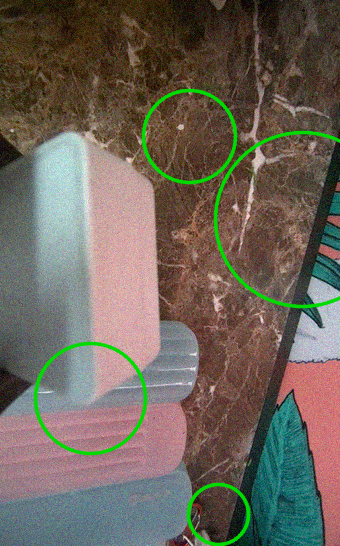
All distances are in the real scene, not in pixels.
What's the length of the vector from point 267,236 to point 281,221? Around 0.9 in, point to point.
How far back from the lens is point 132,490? Close to 7.3 in.
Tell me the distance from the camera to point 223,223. About 8.1 in.
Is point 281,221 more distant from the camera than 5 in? Yes.
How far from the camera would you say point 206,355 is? 8.3 in from the camera.
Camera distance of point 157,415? It's roughly 7.2 in from the lens.
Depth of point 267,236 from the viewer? It's 8.5 in away.
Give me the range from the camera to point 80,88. Its depth is about 6.7 in.
